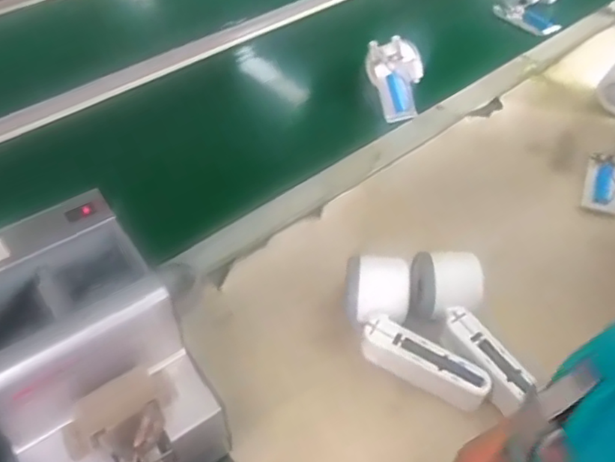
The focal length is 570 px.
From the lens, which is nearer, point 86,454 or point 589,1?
point 86,454

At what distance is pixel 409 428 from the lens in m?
0.46

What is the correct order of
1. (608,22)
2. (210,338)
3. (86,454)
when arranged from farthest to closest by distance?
(608,22) > (210,338) > (86,454)

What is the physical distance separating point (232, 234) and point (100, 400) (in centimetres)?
23.3

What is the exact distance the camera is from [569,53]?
3.031 feet

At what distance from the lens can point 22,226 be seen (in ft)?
1.31

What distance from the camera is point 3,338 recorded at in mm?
370

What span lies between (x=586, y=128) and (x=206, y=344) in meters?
0.52

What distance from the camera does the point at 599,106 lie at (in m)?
0.72

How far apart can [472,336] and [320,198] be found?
0.22 m

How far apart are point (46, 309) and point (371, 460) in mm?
263

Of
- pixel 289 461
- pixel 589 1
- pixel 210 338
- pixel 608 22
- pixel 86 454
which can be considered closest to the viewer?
pixel 86 454

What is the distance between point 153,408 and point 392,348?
19.1 cm

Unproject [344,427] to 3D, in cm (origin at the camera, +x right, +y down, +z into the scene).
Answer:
(2.9, 15.2, 46.4)

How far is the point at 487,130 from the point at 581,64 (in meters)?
0.34

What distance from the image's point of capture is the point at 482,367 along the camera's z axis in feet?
1.49

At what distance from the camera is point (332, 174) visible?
654 millimetres

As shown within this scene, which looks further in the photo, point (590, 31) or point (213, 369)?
point (590, 31)

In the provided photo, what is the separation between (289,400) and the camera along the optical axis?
0.47 m

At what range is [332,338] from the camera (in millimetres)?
508

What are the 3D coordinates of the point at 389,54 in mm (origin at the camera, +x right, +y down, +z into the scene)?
(103, -221, 707)

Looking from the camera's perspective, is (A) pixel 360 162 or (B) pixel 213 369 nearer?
(B) pixel 213 369

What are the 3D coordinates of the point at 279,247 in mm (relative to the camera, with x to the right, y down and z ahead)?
(-28, 15, 569)
